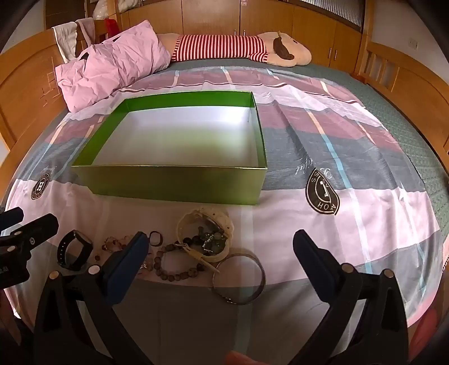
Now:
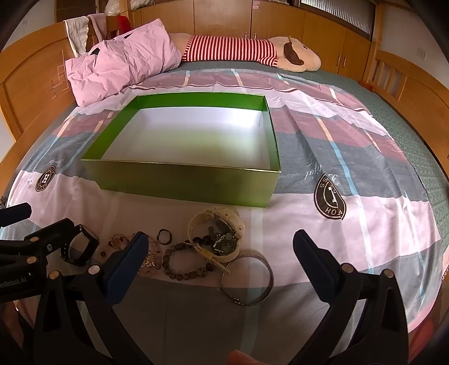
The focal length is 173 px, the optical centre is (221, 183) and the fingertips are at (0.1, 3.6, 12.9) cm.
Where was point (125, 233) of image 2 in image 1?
[117, 236]
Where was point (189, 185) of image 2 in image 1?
[176, 186]
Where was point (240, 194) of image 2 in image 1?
[229, 193]
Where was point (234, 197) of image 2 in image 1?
[222, 196]
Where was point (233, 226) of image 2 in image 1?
[221, 226]
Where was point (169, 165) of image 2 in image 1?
[158, 167]
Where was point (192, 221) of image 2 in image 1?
[180, 222]
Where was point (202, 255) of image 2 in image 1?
[191, 255]
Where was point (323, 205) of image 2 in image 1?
[315, 200]
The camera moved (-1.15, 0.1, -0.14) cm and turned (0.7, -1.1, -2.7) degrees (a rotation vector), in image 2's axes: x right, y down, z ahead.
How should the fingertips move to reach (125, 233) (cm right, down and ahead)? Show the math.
Same point in image 1: (117, 236)
Lens distortion: too large to triangulate
Estimated depth ≈ 20.1 cm
Right of the camera ≈ -12.9 cm
Down from the camera ≈ 6.8 cm
Offset = (right, down, depth) − fingertips = (-12.9, 6.8, 20.1) − (0.1, 3.6, 12.9) = (-13.0, 3.2, 7.2) cm
Would the fingertips close on that exact spot? no
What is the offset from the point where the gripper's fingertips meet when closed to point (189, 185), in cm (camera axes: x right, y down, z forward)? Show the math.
Same point in image 1: (176, 186)
Lens distortion: small
Corrected for the turn = (176, 186) rotated by (-0.7, 1.1, 2.7) degrees = (179, 186)
Shift in x = 179 − 189 = -10 px
Pixels from centre = 179 − 221 = -42 px
Depth = (focal length × move right − pixels from centre × move ahead) ÷ shift = (173 × (-1.15) − (-42) × (-0.14)) ÷ (-10) = (-198.95 − 5.88) ÷ (-10) = -204.83 ÷ (-10) = 20.5 cm
Right of the camera = (x − centre x) × depth ÷ focal length = (189 − 221) × 20.5 ÷ 173 = -3.8 cm
Down from the camera = (y − centre y) × depth ÷ focal length = (185 − 183) × 20.5 ÷ 173 = 0.2 cm
Offset = (right, down, depth) − fingertips = (-3.8, 0.2, 20.5) − (0.1, 3.6, 12.9) = (-3.9, -3.4, 7.6) cm
Would the fingertips close on that exact spot? no
